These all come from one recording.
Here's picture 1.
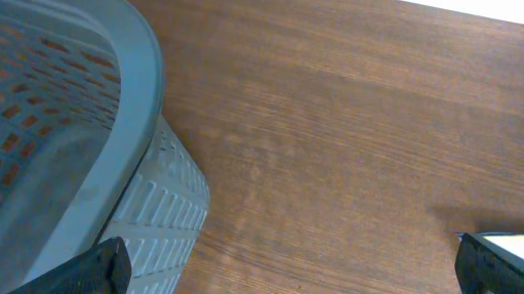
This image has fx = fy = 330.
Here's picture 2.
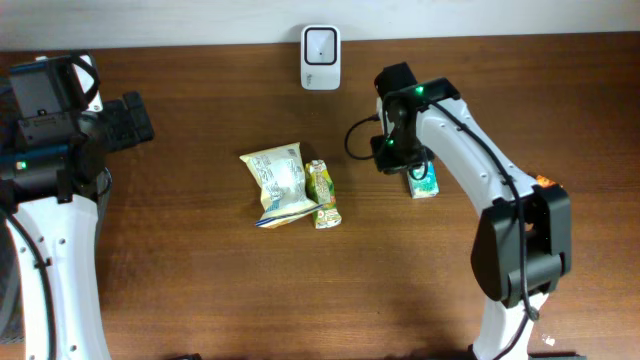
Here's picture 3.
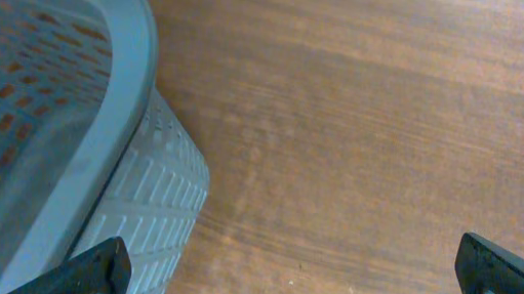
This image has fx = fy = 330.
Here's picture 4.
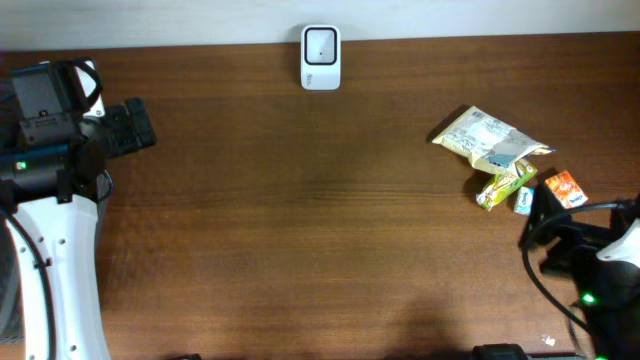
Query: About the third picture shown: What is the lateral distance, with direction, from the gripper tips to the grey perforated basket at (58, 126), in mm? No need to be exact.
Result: Left 295 mm
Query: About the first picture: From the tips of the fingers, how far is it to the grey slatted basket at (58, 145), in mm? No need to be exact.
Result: About 435 mm
